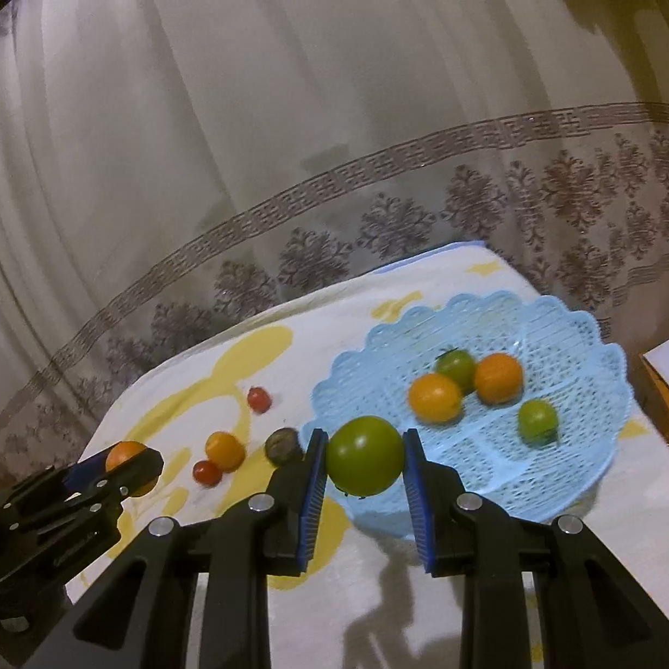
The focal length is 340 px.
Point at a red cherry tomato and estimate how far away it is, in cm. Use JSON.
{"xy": [258, 398], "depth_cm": 36.2}
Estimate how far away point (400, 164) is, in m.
0.485
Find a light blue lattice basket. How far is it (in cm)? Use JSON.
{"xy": [569, 369], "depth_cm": 20.9}
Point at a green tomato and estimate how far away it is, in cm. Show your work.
Location: (367, 450)
Endpoints: (336, 486), (394, 427)
Apparent size = √((394 - 336)² + (486 - 427)²) = 83 px
Physical size ≈ 2.9 cm
Distance from the camera = focal length × physical size / apparent size = 340 × 2.9 / 83 = 11.9 cm
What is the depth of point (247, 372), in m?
0.448
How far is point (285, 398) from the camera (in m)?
0.369
